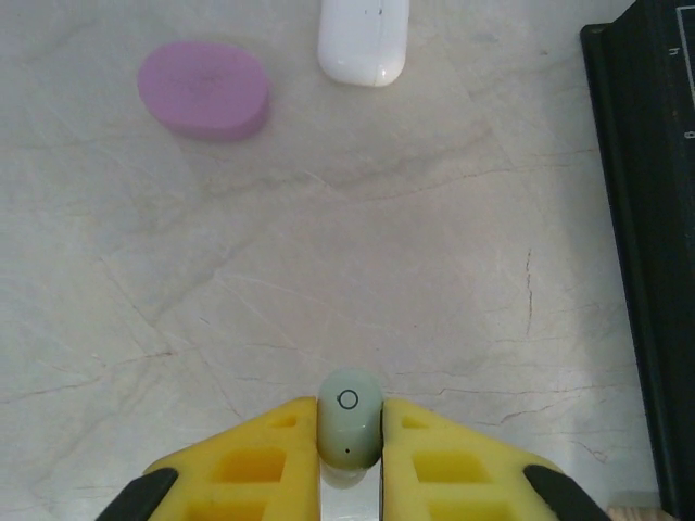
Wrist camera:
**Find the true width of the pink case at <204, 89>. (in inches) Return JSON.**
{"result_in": 2.4}

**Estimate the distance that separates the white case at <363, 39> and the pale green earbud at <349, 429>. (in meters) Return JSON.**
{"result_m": 0.190}

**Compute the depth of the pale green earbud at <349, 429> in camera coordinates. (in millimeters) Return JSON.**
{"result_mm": 80}

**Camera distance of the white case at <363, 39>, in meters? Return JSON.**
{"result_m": 0.207}

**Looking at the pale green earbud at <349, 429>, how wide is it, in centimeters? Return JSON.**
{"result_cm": 1.2}

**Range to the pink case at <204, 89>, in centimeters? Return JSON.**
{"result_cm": 19.4}

